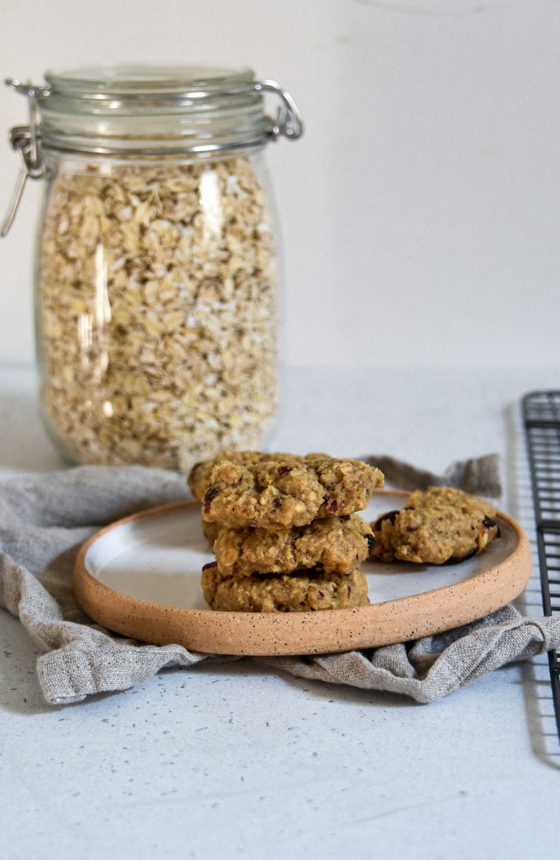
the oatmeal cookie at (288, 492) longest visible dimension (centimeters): 6.8
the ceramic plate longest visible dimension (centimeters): 17.6
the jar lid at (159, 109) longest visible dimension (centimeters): 12.3
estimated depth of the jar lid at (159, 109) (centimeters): 71.3
